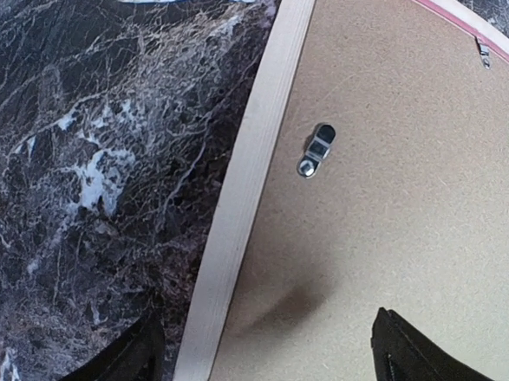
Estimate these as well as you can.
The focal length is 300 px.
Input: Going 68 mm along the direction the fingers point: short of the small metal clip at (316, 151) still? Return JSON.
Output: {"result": false}
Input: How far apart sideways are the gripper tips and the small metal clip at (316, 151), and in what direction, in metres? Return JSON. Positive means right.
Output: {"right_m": 0.020}
